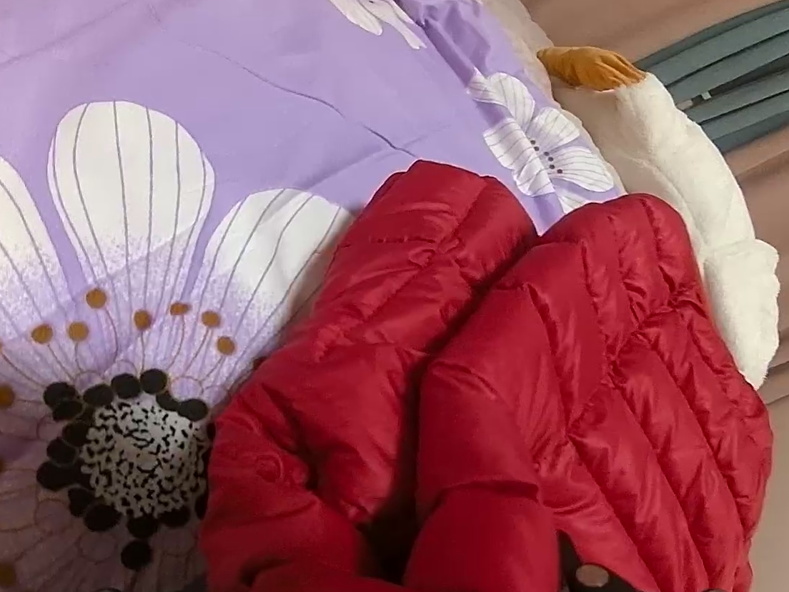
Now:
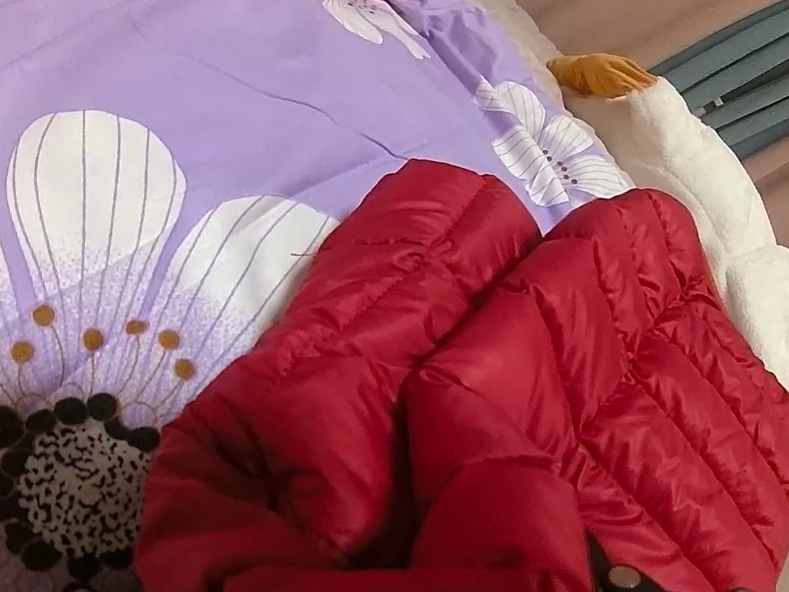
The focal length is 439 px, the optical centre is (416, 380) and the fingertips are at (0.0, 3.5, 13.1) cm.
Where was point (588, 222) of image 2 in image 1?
[578, 226]
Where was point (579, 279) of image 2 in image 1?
[570, 281]
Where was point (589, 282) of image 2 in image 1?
[578, 284]
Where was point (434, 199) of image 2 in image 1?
[442, 200]
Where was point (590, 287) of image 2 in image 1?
[579, 290]
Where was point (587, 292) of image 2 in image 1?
[576, 294]
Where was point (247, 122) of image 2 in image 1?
[265, 117]
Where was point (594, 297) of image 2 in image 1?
[582, 299]
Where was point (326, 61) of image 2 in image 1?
[332, 54]
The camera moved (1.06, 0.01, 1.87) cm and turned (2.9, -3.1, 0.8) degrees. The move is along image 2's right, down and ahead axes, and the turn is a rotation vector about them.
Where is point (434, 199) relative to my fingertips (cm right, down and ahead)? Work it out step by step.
Match in image 1: (442, 200)
Lens distortion: small
With the camera's turn undone = (442, 200) rotated by (-2.9, 3.1, -0.8) degrees = (463, 224)
Parallax in x = 463 - 434 = 29 px
Pixels from centre = 463 - 416 = 47 px
Depth = (focal length * move right - pixels from centre * move ahead) / parallax = (439 * 1.06 - 47 * 1.87) / 29 = (465.34 - 87.89) / 29 = 377.45 / 29 = 13.0 cm
Right of the camera: about 0.6 cm
Down from the camera: about -5.7 cm
From the fingertips = (right, down, depth) - fingertips = (0.6, -5.7, 13.0) - (0.0, 3.5, 13.1) = (0.6, -9.2, -0.1) cm
Between the fingers? no
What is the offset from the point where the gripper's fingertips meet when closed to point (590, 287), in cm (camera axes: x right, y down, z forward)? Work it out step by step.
Match in image 1: (579, 290)
Lens distortion: too large to triangulate
Depth by eye: about 14.4 cm
Right of the camera: about 6.2 cm
Down from the camera: about -3.3 cm
From the fingertips = (right, down, depth) - fingertips = (6.2, -3.3, 14.4) - (0.0, 3.5, 13.1) = (6.2, -6.8, 1.3) cm
Between the fingers? no
